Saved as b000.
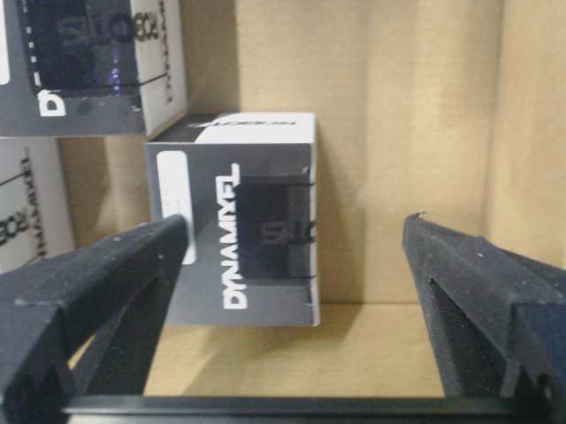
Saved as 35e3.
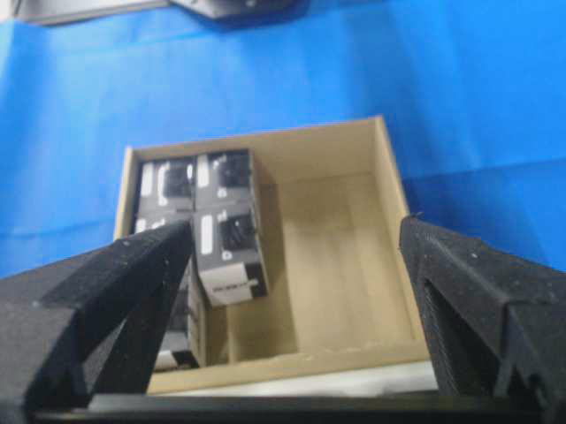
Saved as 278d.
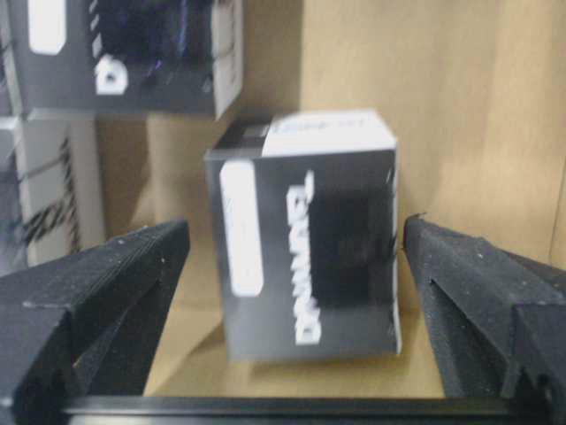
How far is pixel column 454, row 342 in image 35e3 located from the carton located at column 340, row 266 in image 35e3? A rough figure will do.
346 millimeters.
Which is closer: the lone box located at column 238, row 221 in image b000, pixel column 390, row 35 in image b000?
The lone box located at column 238, row 221 in image b000.
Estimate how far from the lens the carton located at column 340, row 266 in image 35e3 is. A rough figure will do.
469 millimeters.
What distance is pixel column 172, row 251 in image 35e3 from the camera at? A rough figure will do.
138 millimeters.
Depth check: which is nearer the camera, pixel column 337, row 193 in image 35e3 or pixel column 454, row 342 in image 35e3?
Pixel column 454, row 342 in image 35e3.
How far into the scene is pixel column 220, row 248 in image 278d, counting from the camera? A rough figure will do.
151 millimeters.
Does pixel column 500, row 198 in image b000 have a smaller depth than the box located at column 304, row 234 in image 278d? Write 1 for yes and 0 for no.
0
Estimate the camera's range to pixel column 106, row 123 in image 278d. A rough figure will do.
191 millimeters.
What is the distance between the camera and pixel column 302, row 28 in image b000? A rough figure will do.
193 millimeters.
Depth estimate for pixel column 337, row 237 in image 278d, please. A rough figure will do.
148 millimeters.
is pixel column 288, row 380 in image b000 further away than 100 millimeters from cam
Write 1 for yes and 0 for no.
1
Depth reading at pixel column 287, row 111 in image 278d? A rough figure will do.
188 millimeters.
